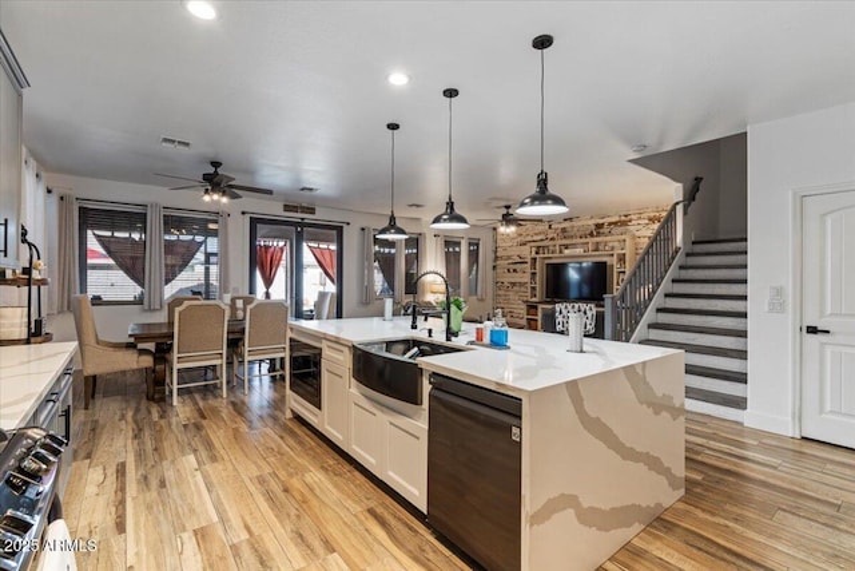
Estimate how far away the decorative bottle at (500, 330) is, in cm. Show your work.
Edge pixels: (499, 308), (498, 348)
Physical size ≈ 25.4 cm
Size in pixels = √((499 − 498)² + (348 − 308)²) = 40 px
Focal length ≈ 410 px
Depth = focal length × physical size / size in pixels = 410 × 25.4 / 40 = 260.4 cm
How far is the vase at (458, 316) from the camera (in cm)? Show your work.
Edge pixels: (458, 301), (456, 336)
Physical size ≈ 25.7 cm
Size in pixels = √((458 − 456)² + (336 − 301)²) = 35 px
Depth = focal length × physical size / size in pixels = 410 × 25.7 / 35 = 301.1 cm
